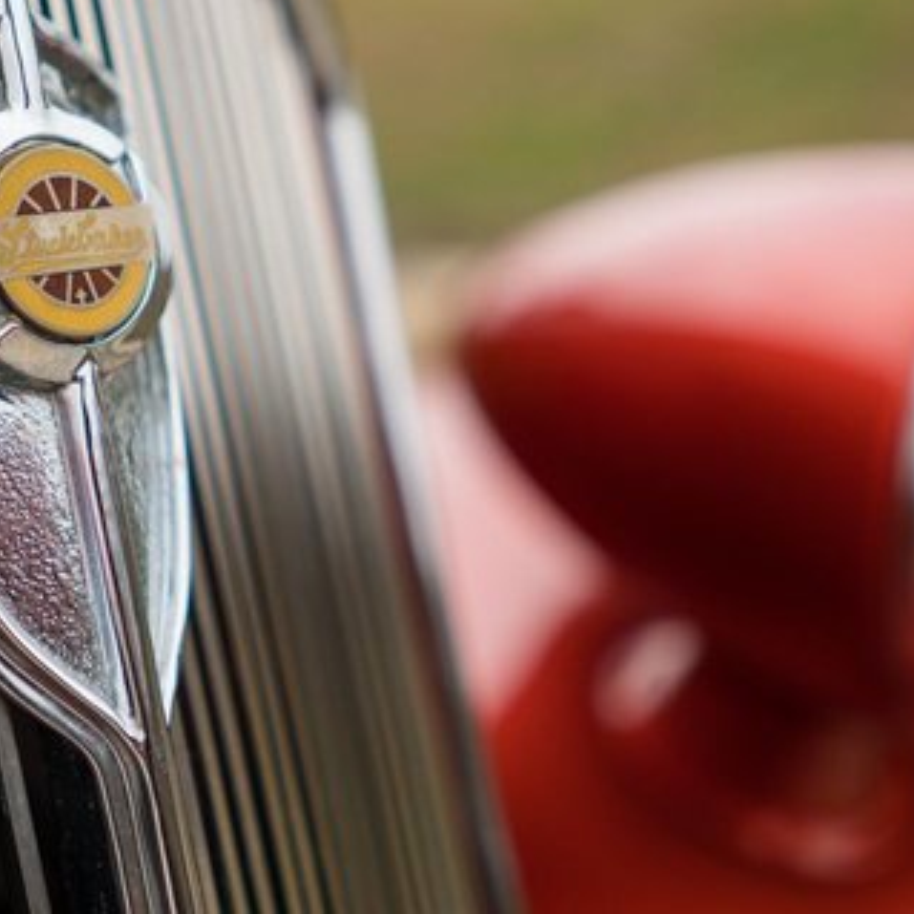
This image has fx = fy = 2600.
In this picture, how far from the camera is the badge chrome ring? About 64.7 cm
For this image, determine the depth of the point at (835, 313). About 93.8 cm
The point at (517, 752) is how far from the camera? About 101.9 cm
